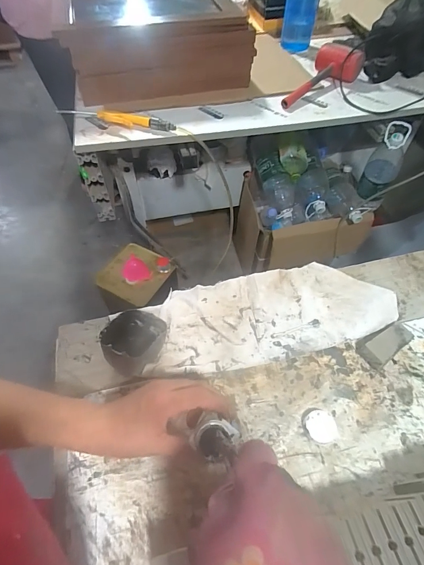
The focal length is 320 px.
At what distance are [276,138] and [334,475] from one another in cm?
111.0

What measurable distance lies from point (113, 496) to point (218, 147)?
114.6cm

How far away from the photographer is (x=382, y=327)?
44.0 centimetres

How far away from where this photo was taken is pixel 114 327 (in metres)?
0.383

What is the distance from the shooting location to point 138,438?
30.2 centimetres

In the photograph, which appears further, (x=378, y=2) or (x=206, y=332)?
(x=378, y=2)

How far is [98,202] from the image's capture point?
0.959 meters

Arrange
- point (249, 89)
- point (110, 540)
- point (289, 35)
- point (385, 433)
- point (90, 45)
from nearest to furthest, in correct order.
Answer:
1. point (110, 540)
2. point (385, 433)
3. point (90, 45)
4. point (249, 89)
5. point (289, 35)

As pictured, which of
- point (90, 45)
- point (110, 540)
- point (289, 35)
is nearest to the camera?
point (110, 540)

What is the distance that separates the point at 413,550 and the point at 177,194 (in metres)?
1.262

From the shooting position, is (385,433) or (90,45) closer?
(385,433)

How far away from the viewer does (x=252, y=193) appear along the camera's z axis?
1.340 meters

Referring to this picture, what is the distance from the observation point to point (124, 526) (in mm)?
323

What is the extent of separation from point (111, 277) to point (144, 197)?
0.358 metres

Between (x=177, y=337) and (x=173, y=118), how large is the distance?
2.189ft

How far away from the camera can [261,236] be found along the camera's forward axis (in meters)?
1.253

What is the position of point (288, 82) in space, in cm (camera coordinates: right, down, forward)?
(26.9, -69.9, 113.1)

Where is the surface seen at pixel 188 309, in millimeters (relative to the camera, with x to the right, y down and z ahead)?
(-34, 39, 468)

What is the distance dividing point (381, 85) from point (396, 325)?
0.850 m

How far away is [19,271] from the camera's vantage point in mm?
1724

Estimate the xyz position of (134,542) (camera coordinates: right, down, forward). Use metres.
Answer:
(-0.075, 0.254, 0.315)

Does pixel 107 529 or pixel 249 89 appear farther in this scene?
pixel 249 89

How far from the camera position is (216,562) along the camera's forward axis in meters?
0.156
